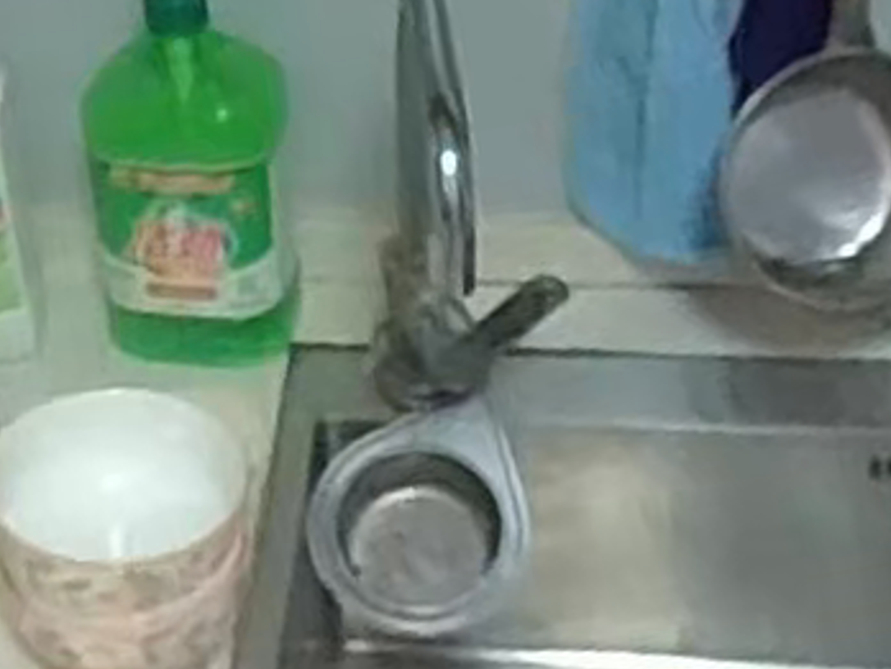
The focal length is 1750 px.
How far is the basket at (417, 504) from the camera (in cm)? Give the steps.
Edge pixels: (417, 412), (417, 640)
Real size ≈ 14.7 cm
Size in the image = 640 − 412 = 228 px
Distance = focal length × real size / size in the image = 1750 × 14.7 / 228 = 112.8 cm
